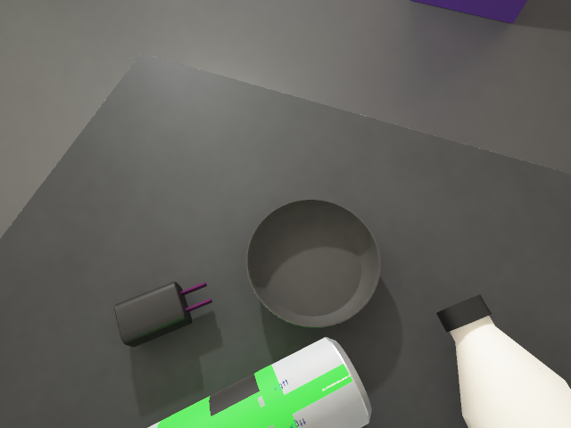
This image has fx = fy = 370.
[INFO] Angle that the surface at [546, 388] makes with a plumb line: 63 degrees
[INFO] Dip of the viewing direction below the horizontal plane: 64 degrees
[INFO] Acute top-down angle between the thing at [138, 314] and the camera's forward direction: 67 degrees
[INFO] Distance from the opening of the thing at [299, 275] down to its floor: 1.8 cm
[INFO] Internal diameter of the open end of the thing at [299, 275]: 9.4 cm
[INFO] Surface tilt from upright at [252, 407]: 67 degrees
